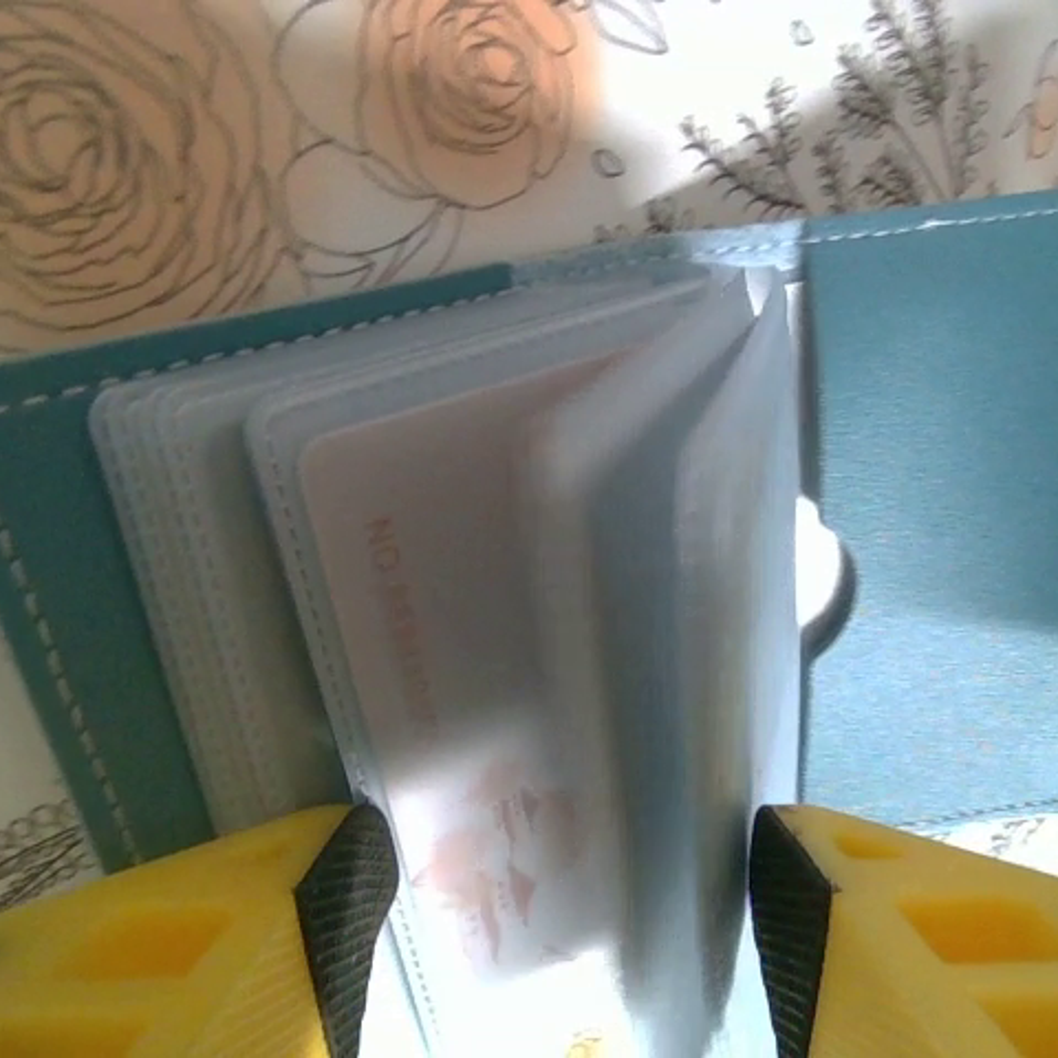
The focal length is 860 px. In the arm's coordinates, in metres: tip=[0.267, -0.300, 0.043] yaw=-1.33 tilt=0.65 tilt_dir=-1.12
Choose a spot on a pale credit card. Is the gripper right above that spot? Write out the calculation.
Pale credit card: pixel (422, 728)
Spot straight below the gripper: (566, 844)
Offset right in the image ≈ -0.013 m
Offset up in the image ≈ 0.015 m
Image right, in the arm's axes = (cos(yaw), sin(yaw)) = (cos(-1.33), sin(-1.33)) = (0.238, -0.971)
Image up, in the arm's axes = (-sin(yaw), cos(yaw)) = (0.971, 0.238)
Move = offset right × image right + offset up × image up = -0.013 × (0.238, -0.971) + 0.015 × (0.971, 0.238) = (0.011, 0.016) m
Goal = tip + move = (0.267, -0.300) + (0.011, 0.016) = (0.278, -0.284) m
Distance to move = √(0.011² + 0.016²) = 0.019 m
Lined up (within 0.02 m)? 0.019 < 0.02, so yes
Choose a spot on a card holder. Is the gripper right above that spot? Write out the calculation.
Card holder: pixel (984, 508)
Spot straight below the gripper: (566, 844)
Offset right in the image ≈ 0.072 m
Offset up in the image ≈ 0.026 m
Image right, in the arm's axes = (cos(yaw), sin(yaw)) = (cos(-1.33), sin(-1.33)) = (0.238, -0.971)
Image up, in the arm's axes = (-sin(yaw), cos(yaw)) = (0.971, 0.238)
Move = offset right × image right + offset up × image up = 0.072 × (0.238, -0.971) + 0.026 × (0.971, 0.238) = (0.042, -0.064) m
Goal = tip + move = (0.267, -0.300) + (0.042, -0.064) = (0.309, -0.364) m
Distance to move = √(0.042² + (-0.064)²) = 0.077 m
Lined up (within 0.02 m)? 0.077 ≥ 0.02, so no
